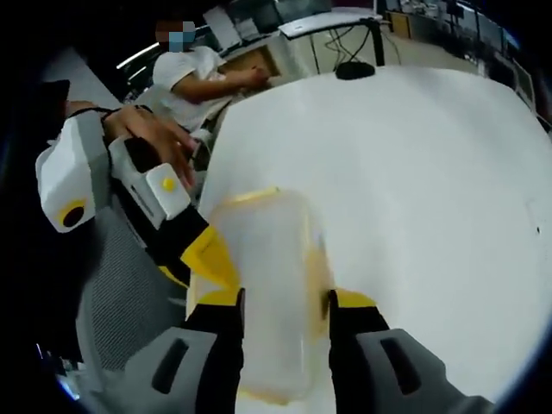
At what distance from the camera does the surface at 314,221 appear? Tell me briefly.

It's roughly 21.0cm from the lens.

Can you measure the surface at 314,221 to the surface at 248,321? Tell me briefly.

14.2cm

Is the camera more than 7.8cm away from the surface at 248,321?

yes

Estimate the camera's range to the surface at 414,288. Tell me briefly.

Roughly 13.6cm from the viewpoint.

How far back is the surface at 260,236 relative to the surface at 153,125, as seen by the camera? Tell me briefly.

It's 12.0cm farther away.

